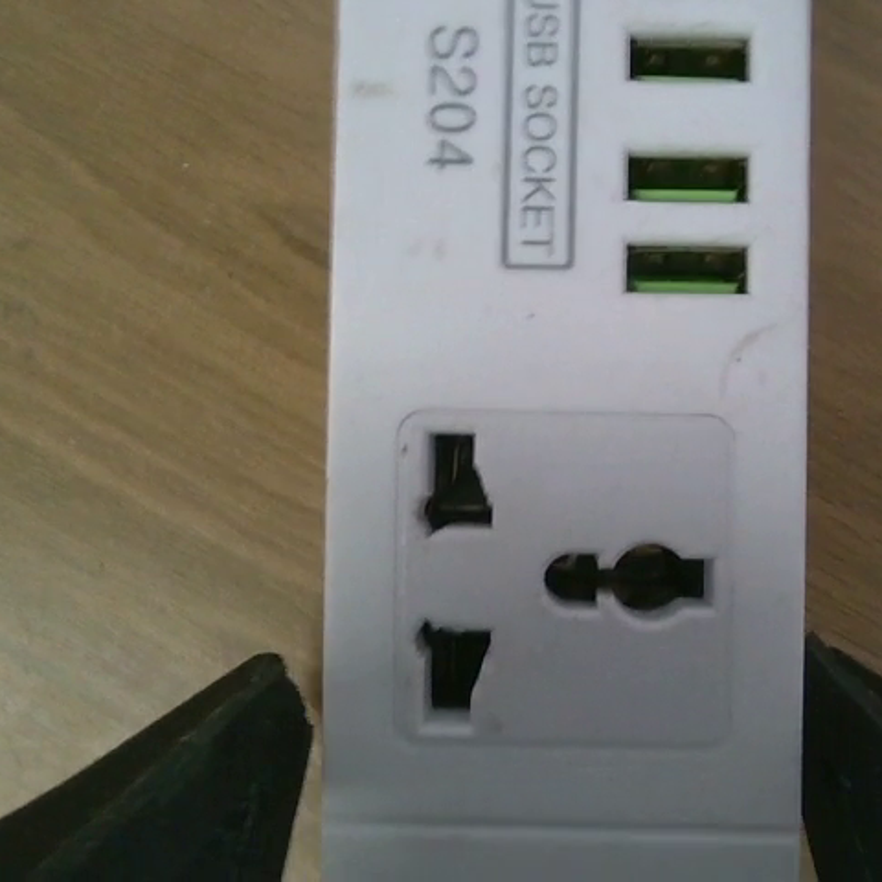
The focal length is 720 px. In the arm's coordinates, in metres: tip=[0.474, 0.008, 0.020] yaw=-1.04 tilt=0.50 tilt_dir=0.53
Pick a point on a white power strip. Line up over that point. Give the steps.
White power strip: at (565, 522)
Spot straight below the gripper: (548, 690)
Error right in the picture ≈ 0.002 m
Error up in the picture ≈ 0.023 m
Picture right, in the arm's axes = (cos(yaw), sin(yaw)) = (cos(-1.04), sin(-1.04)) = (0.506, -0.862)
Picture up, in the arm's axes = (-sin(yaw), cos(yaw)) = (0.862, 0.506)
Move = error right × picture right + error up × picture up = 0.002 × (0.506, -0.862) + 0.023 × (0.862, 0.506) = (0.021, 0.010) m
Target = tip + move = (0.474, 0.008) + (0.021, 0.010) = (0.495, 0.018) m
Length of the move = √(0.021² + 0.010²) = 0.023 m
Lined up before moving (within 0.02 m)? 0.023 ≥ 0.02, so no
